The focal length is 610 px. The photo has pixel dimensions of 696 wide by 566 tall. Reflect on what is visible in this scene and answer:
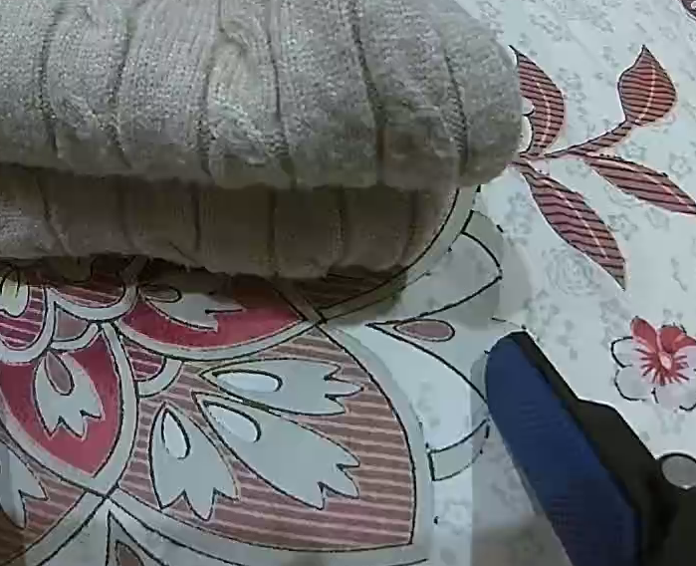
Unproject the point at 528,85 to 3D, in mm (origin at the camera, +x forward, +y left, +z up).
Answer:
(148, -48, 48)

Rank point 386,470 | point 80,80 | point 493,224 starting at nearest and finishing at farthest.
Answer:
point 80,80, point 386,470, point 493,224

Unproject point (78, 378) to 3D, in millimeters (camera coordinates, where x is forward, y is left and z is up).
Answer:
(100, 46, -18)

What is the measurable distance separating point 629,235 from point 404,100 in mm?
77

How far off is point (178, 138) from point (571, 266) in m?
0.085

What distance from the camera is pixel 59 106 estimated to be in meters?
0.079

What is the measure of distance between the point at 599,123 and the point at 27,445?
0.482 feet

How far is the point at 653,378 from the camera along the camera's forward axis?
0.380 feet

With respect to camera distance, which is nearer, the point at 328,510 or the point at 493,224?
the point at 328,510

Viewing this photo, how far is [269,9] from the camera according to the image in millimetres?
83

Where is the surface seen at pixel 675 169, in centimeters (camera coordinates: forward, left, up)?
(14.3, -8.7, 2.5)

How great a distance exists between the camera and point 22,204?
95mm

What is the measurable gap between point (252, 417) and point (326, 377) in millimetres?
15

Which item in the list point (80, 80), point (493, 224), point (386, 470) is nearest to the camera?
point (80, 80)

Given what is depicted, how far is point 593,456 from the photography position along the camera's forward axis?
79 mm

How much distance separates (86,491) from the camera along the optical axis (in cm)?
9.2

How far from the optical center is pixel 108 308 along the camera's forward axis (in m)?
0.107

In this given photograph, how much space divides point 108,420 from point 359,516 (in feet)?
0.149

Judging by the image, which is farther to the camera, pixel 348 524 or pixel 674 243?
pixel 674 243

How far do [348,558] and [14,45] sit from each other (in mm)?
96

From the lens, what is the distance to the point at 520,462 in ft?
0.323

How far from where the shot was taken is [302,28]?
0.081 meters

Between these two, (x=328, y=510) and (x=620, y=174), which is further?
(x=620, y=174)
